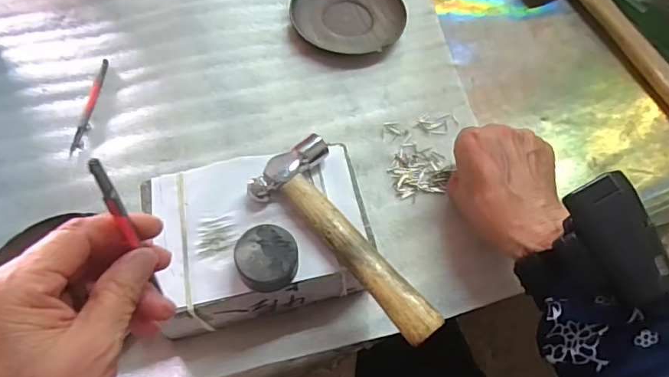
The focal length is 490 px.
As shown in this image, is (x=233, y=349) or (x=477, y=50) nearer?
(x=233, y=349)

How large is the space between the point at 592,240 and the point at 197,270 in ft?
0.771

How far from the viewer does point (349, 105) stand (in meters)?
0.450

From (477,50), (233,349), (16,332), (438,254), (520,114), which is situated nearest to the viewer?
(16,332)

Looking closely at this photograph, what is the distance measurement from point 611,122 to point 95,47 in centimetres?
49.3

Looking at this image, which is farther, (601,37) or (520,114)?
(601,37)

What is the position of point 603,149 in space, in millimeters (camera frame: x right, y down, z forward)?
(244, -35, 444)

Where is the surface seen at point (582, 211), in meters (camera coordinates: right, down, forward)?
(0.141, 0.013, 0.277)

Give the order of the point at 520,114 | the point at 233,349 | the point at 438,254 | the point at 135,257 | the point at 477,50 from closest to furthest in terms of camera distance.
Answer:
the point at 135,257 < the point at 233,349 < the point at 438,254 < the point at 520,114 < the point at 477,50

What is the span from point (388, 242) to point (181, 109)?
0.217 m

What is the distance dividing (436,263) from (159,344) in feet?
0.692

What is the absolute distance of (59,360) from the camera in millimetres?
200

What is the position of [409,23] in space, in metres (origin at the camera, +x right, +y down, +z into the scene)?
(0.077, -0.167, 0.504)

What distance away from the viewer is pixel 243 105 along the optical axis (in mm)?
447

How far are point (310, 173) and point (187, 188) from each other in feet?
0.278

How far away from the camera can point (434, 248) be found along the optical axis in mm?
386

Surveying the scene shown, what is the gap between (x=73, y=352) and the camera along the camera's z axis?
204mm

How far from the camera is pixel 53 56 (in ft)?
1.538

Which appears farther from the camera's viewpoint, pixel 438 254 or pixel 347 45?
pixel 347 45

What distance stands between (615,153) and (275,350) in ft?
1.132

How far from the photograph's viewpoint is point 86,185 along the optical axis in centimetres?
38.9

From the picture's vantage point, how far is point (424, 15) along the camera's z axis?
51.4 centimetres

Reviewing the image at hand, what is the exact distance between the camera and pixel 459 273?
1.235ft
